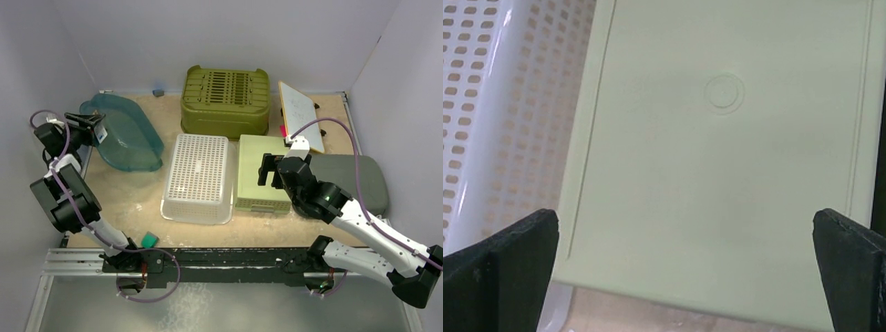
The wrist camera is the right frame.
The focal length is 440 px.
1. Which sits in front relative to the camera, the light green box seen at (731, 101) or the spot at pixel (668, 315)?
the light green box seen at (731, 101)
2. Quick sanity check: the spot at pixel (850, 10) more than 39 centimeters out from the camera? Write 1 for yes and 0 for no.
0
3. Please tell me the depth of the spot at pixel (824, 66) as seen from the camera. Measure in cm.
25.5 centimeters
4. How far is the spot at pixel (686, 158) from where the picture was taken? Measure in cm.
26.8 centimeters
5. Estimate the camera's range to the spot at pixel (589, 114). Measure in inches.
11.2 inches
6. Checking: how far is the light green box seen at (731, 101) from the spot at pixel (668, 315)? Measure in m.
0.178 meters
